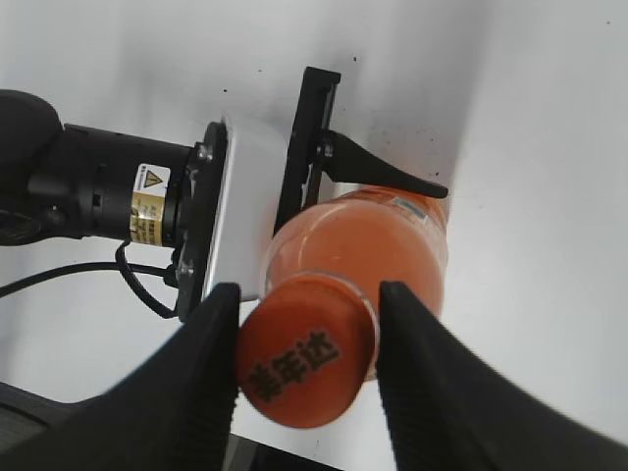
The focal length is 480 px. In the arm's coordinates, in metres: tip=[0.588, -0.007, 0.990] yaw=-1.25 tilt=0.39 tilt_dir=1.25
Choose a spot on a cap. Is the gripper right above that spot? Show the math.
Cap: at (304, 363)
Going straight down, the gripper lands at: (311, 319)
Error right in the image: about 0.004 m
Error up in the image: about 0.000 m
Image right, in the arm's axes = (cos(yaw), sin(yaw)) = (cos(-1.25), sin(-1.25)) = (0.315, -0.949)
Image up, in the arm's axes = (-sin(yaw), cos(yaw)) = (0.949, 0.315)
Move = error right * image right + error up * image up = 0.004 * (0.315, -0.949) + 0.000 * (0.949, 0.315) = (0.001, -0.004) m
Goal = tip + move = (0.588, -0.007) + (0.001, -0.004) = (0.589, -0.011) m
Distance to move = sqrt(0.001^2 + (-0.004)^2) = 0.004 m
Lined up (within 0.02 m)? 0.004 < 0.02, so yes
